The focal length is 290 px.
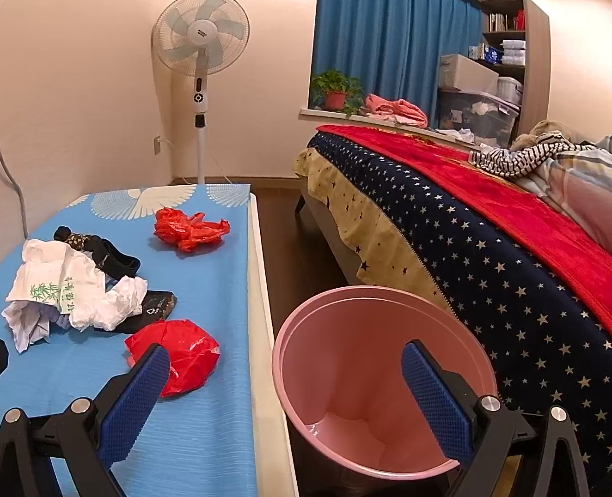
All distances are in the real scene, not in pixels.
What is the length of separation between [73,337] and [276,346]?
0.224 m

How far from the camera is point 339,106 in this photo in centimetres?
173.9

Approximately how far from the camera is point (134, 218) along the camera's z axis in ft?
1.574

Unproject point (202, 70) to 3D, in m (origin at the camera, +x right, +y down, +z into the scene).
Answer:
(-0.471, -0.858, 1.096)

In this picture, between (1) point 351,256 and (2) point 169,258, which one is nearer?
(2) point 169,258

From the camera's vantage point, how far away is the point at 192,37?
35.24 inches

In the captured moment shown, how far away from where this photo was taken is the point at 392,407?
40.1 cm

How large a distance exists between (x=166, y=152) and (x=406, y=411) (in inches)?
61.17

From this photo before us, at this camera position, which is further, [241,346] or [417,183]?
[417,183]

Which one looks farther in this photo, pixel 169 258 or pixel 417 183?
pixel 417 183

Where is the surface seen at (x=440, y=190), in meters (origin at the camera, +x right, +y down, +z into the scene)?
(0.211, -0.093, 0.404)

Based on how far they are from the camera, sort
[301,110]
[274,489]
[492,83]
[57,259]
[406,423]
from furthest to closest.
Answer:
1. [492,83]
2. [301,110]
3. [406,423]
4. [57,259]
5. [274,489]

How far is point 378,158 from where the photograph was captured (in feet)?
1.946

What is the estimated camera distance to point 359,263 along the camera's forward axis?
25.15 inches

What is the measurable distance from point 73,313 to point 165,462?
18.2 centimetres

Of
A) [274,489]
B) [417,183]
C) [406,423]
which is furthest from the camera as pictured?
[417,183]

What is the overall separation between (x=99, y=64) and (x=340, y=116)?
1321 mm

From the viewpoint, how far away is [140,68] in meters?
0.838

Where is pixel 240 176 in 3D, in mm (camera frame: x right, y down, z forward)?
(-382, -434, 1623)

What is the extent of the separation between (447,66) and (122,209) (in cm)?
260.0

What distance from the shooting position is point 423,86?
81.81 inches

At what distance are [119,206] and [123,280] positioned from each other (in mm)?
352

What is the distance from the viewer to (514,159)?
65.2 cm
